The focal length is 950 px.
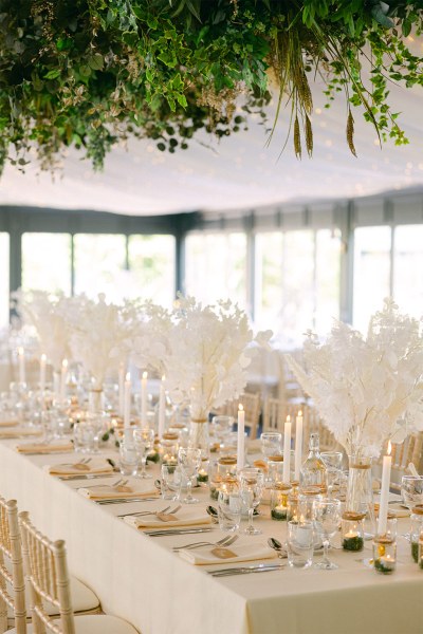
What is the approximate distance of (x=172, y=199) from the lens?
12.4 metres

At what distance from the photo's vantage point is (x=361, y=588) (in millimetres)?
2693

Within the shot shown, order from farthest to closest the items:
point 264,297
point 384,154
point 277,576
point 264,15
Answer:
point 264,297
point 384,154
point 264,15
point 277,576

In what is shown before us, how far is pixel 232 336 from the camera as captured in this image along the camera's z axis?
4266 millimetres

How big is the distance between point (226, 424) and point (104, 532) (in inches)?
53.5

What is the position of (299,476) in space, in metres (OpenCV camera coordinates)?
(0.34, 0.61, 3.63)

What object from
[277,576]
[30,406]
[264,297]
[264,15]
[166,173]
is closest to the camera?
[277,576]

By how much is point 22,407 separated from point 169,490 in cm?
219

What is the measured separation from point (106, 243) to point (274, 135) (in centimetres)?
888

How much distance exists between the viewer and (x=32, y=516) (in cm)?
448

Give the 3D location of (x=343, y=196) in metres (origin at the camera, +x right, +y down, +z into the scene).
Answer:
(1.59, -1.46, 11.43)

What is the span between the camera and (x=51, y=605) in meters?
3.43

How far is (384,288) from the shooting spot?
11836 mm

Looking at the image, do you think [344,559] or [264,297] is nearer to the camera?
[344,559]

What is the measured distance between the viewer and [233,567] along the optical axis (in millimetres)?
2834

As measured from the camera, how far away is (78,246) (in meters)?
15.4

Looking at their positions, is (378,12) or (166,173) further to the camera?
(166,173)

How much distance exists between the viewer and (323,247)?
12.9m

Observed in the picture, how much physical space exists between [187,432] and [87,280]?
1106cm

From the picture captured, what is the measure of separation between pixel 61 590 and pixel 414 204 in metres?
9.44

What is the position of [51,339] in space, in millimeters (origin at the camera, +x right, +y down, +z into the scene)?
(-1040, 148, 6148)

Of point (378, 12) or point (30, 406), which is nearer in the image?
point (378, 12)

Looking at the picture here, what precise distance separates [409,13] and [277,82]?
889mm
